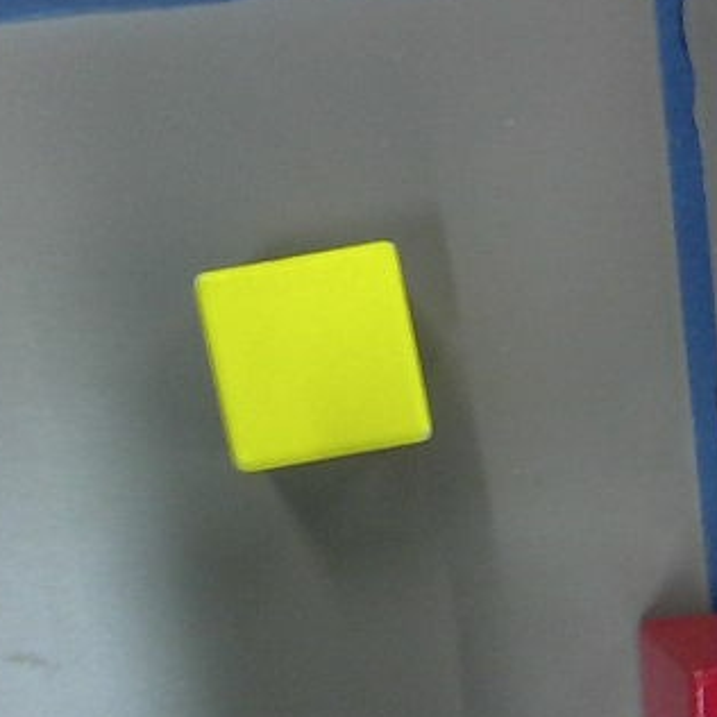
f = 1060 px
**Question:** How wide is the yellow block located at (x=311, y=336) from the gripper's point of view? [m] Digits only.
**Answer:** 0.054

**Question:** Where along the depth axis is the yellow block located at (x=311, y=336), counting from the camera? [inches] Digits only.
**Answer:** 11.1

